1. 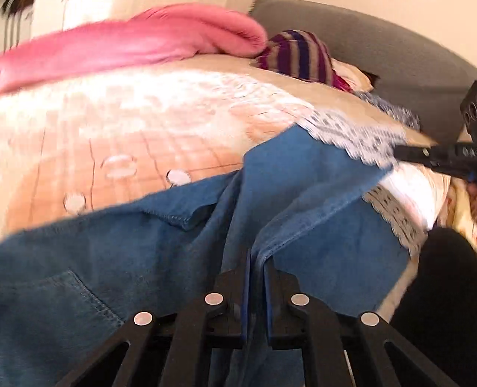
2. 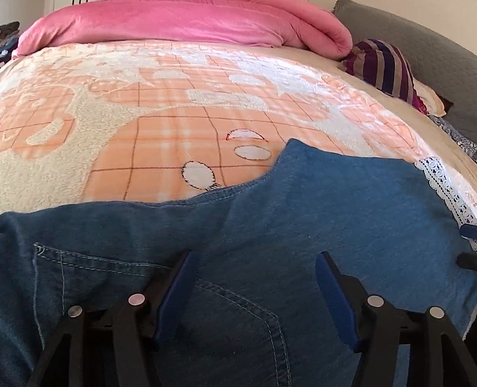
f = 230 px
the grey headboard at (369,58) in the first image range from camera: 107.2 centimetres
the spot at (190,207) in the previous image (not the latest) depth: 17.8 centimetres
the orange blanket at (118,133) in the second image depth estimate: 19.1 centimetres
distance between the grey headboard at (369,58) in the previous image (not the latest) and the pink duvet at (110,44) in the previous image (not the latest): 140.2 centimetres
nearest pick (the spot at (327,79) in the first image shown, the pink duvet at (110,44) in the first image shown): the pink duvet at (110,44) in the first image shown
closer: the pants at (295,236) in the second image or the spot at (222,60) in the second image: the pants at (295,236) in the second image
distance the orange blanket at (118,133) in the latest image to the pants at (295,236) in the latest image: 18.2 centimetres
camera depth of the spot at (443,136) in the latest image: 65.2 centimetres
